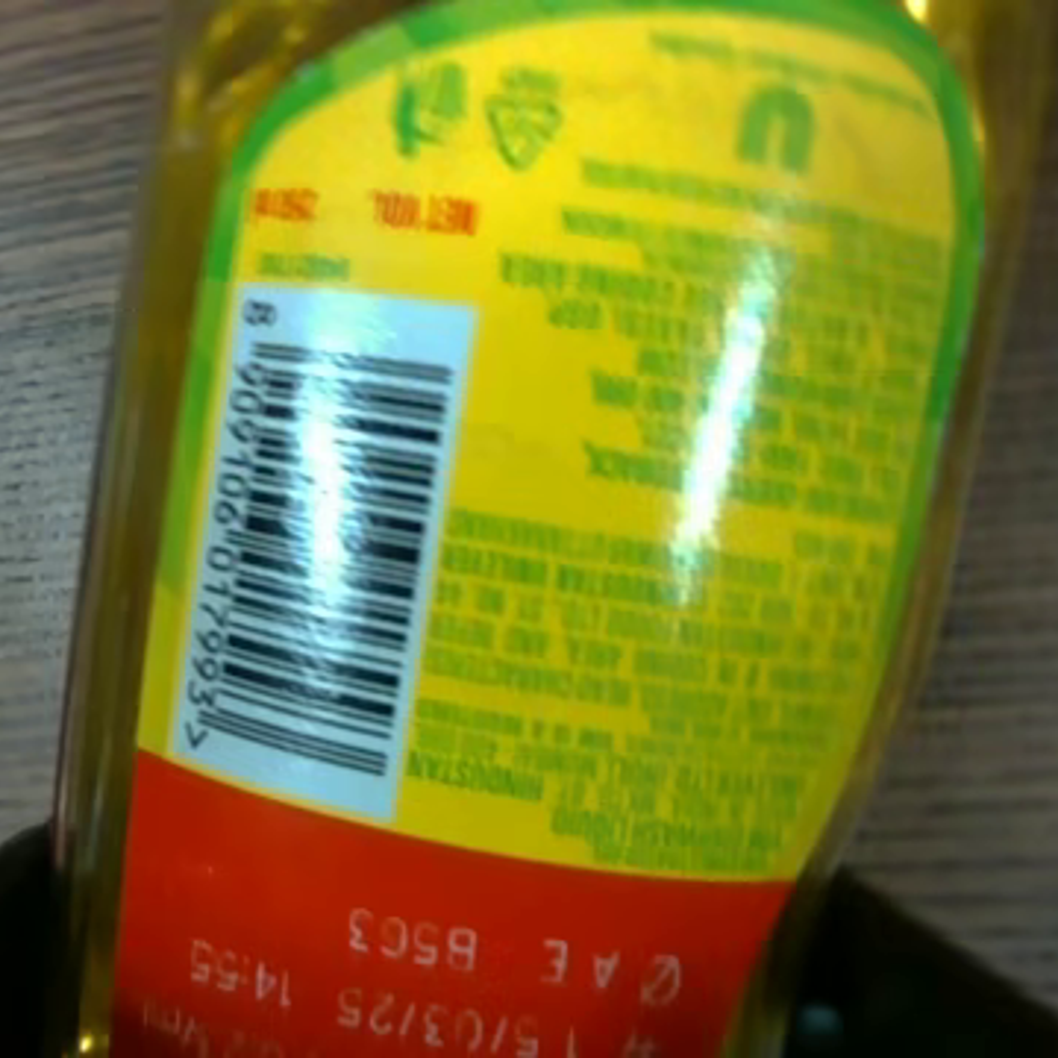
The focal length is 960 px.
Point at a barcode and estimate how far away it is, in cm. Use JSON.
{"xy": [333, 454], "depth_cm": 6.3}
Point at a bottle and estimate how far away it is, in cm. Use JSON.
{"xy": [574, 263], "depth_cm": 6.0}
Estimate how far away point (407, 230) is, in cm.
6.2
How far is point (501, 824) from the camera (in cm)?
6.3
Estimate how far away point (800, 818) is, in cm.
6.8
